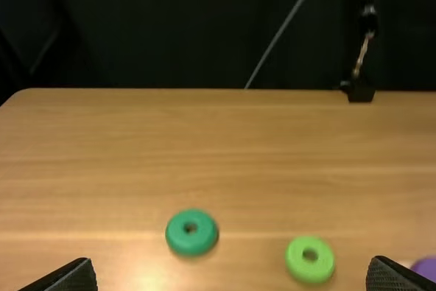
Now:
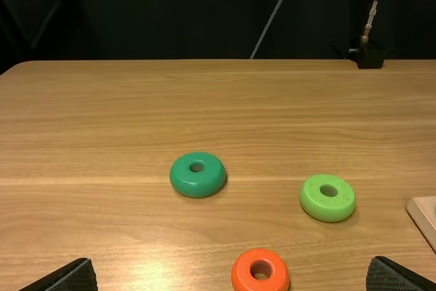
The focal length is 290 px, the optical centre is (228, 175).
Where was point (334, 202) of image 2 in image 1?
[315, 266]
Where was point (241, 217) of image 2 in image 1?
[230, 278]
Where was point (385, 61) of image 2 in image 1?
[376, 93]
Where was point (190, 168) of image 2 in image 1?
[184, 227]
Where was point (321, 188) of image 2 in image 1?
[304, 251]
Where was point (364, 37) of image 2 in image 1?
[356, 71]
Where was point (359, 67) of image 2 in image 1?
[350, 100]
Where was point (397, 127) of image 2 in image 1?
[381, 175]
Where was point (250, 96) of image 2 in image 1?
[243, 136]
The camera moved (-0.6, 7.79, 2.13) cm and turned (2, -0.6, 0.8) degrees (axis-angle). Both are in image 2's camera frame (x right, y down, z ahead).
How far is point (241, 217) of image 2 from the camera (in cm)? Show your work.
Match in image 1: (230, 278)
Lens distortion: small
Without the rotation = (230, 278) rotated by (-2, 0.6, -0.8) degrees = (235, 290)
Disparity in y = 290 - 217 = 73 px
Pixels from centre = 290 - 175 = 115 px
Depth = (focal length · move down - pixels from centre · move ahead) / disparity = (290 · 7.79 - 115 · 2.13) / 73 = (2259.1 - 244.95) / 73 = 2014.15 / 73 = 27.6 cm
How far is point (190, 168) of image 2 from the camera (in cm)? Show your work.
Match in image 1: (184, 227)
Lens distortion: small
Without the rotation = (184, 227) rotated by (-2, 0.6, -0.8) degrees = (188, 238)
Disparity in y = 238 - 168 = 70 px
Pixels from centre = 238 - 175 = 63 px
Depth = (focal length · move down - pixels from centre · move ahead) / disparity = (290 · 7.79 - 63 · 2.13) / 70 = (2259.1 - 134.19) / 70 = 2124.91 / 70 = 30.4 cm
